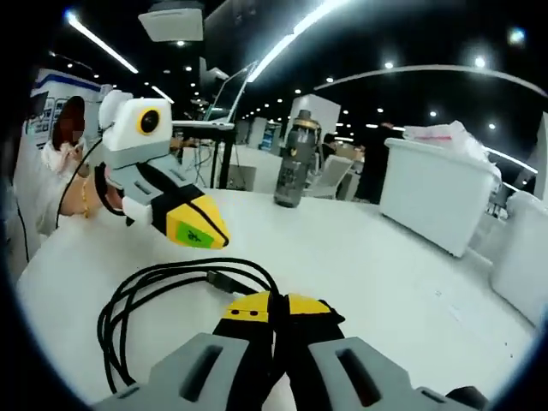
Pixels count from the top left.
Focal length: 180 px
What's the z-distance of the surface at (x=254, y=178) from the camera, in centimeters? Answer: 191.3 centimeters.
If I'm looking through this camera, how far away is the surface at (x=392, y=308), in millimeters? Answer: That's 161 millimeters.
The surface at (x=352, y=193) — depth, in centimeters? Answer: It's 257.6 centimeters away.
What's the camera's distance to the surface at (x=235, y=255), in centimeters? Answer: 21.9 centimeters.
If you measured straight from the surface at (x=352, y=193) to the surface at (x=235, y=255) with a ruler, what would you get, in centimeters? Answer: Approximately 261.0 centimeters.
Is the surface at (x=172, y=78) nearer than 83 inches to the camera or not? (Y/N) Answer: N.
